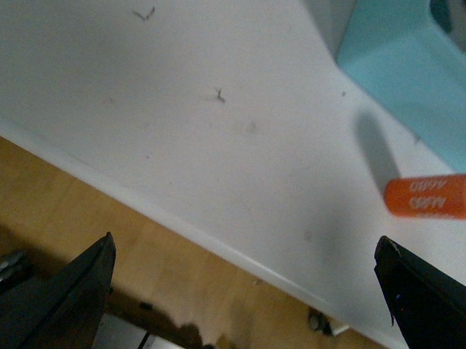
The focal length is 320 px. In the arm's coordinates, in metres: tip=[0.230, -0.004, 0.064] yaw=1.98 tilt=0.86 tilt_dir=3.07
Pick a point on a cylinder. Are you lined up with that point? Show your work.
Cylinder: at (428, 197)
Going straight down, the gripper lands at: (51, 237)
Offset right in the picture ~ 0.282 m
Offset up in the picture ~ 0.045 m
Picture right, in the arm's axes = (cos(yaw), sin(yaw)) = (cos(1.98), sin(1.98)) = (-0.398, 0.917)
Picture up, in the arm's axes = (-sin(yaw), cos(yaw)) = (-0.917, -0.398)
Move = offset right * picture right + offset up * picture up = 0.282 * (-0.398, 0.917) + 0.045 * (-0.917, -0.398) = (-0.154, 0.241) m
Goal = tip + move = (0.230, -0.004) + (-0.154, 0.241) = (0.076, 0.237) m
Distance to move = sqrt((-0.154)**2 + 0.241**2) = 0.286 m
Lined up (within 0.02 m)? 0.286 >= 0.02, so no
